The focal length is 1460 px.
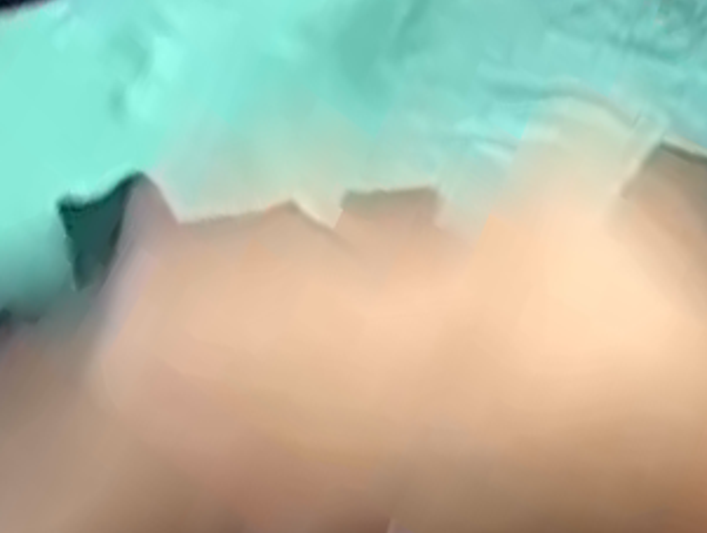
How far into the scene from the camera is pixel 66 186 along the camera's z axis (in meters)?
1.25

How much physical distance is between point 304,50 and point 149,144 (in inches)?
7.39

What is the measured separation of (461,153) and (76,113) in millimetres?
395

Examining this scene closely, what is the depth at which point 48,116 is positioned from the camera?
138.3 cm

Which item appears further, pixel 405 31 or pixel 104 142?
pixel 405 31

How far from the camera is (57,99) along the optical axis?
4.571 feet

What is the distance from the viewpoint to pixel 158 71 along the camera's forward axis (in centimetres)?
138.9

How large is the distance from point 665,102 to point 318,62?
1.081 ft

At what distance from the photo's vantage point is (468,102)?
4.269 ft

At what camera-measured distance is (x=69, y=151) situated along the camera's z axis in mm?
1280

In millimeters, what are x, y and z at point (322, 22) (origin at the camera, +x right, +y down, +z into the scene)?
(-29, -231, 1385)

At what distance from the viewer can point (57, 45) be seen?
4.657 ft

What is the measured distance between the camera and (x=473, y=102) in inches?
51.28

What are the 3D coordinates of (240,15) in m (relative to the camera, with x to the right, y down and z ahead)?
(-0.107, -0.239, 1.392)

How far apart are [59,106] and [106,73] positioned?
54mm

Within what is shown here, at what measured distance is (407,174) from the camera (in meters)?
1.21

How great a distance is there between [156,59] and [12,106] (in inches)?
5.57

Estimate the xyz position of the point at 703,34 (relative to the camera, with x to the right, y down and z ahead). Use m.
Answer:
(0.315, -0.210, 1.300)

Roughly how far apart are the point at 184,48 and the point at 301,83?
0.12 meters
